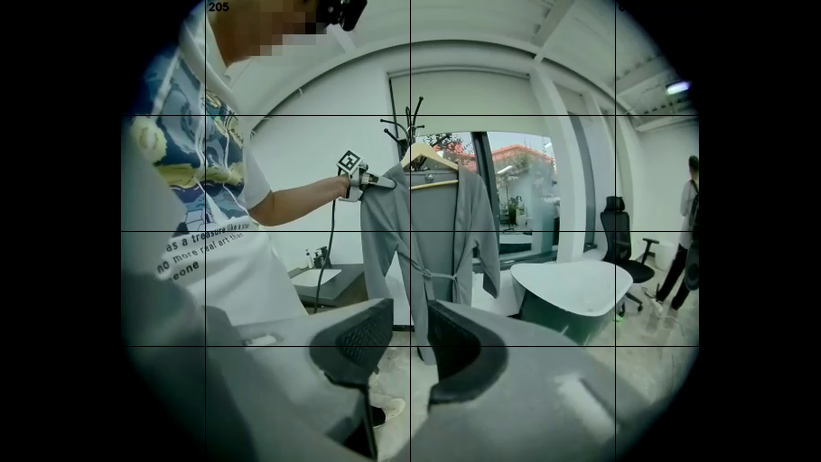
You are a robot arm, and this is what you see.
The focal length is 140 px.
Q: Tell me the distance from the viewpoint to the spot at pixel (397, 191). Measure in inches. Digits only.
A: 17.0
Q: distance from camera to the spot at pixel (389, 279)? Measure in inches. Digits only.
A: 40.7
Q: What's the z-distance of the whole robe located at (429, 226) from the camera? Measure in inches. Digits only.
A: 18.2
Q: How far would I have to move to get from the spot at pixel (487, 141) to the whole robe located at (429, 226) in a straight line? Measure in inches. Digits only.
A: 42.8
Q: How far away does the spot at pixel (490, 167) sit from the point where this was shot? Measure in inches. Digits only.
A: 39.7
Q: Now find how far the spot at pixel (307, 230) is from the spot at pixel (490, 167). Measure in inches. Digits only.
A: 66.3
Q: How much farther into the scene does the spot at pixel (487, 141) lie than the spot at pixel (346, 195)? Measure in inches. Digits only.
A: 22.7
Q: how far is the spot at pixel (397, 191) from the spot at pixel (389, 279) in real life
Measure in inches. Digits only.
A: 31.5
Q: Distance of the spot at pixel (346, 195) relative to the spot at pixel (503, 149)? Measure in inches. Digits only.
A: 54.0
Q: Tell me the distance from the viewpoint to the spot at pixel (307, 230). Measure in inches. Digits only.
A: 41.2
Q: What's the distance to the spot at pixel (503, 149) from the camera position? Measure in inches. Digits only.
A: 39.7
